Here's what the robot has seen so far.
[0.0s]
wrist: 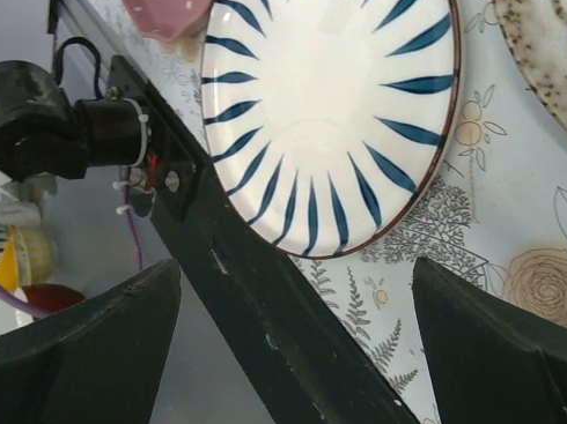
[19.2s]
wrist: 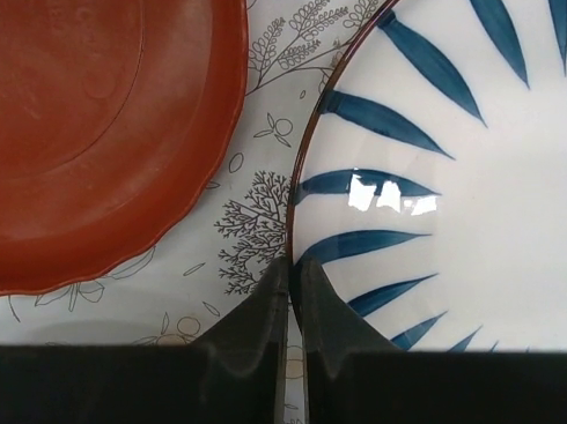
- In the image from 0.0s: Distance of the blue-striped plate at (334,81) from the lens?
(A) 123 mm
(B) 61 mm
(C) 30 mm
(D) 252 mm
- (D)
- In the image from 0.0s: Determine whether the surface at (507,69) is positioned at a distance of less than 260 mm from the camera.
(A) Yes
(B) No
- (A)
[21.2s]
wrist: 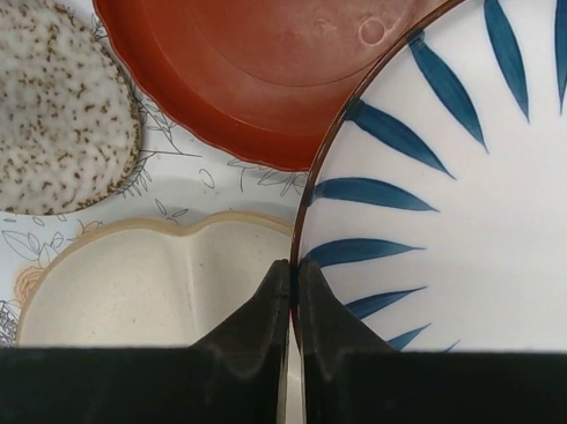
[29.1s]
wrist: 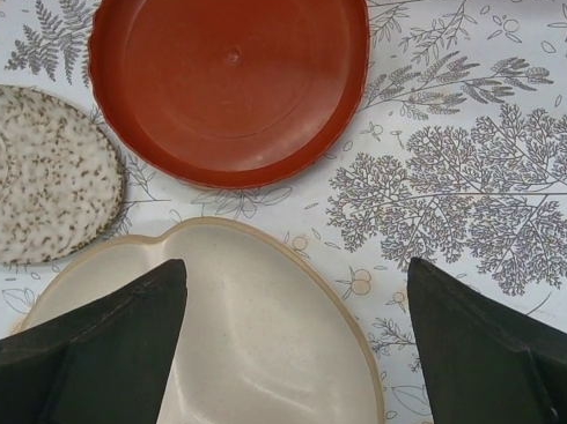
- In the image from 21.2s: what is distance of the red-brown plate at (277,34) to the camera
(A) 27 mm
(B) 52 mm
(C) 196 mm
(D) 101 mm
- (C)
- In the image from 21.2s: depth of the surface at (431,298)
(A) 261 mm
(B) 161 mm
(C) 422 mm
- (B)
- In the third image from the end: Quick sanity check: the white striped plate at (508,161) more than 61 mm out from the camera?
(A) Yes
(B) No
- (A)
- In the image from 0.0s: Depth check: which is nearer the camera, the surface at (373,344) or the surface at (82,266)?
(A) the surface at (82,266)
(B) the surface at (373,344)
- (B)
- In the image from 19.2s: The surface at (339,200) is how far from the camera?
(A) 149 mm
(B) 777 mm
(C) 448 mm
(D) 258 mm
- (A)
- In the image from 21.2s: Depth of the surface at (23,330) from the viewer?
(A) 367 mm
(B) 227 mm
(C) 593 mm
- (B)
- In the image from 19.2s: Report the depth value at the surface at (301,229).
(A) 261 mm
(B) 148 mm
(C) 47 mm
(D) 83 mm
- (B)
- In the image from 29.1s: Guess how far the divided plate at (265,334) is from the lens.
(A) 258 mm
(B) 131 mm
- (A)
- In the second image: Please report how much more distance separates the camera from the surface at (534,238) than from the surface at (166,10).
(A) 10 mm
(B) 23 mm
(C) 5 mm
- (B)
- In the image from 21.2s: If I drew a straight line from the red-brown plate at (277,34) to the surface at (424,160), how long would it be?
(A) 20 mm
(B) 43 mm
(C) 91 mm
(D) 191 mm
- (C)
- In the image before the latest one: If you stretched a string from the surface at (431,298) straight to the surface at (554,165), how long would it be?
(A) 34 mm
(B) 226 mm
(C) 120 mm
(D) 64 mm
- (D)
